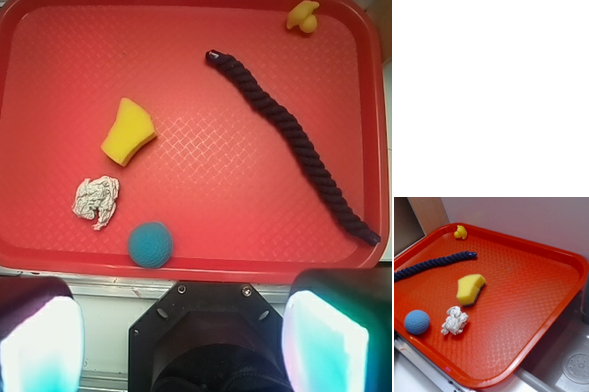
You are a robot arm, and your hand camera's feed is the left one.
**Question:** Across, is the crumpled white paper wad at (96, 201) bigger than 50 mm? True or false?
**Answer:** False

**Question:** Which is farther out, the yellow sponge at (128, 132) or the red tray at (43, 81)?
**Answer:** The red tray, by depth.

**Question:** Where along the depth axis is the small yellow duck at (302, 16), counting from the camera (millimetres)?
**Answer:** It's roughly 286 mm from the lens.

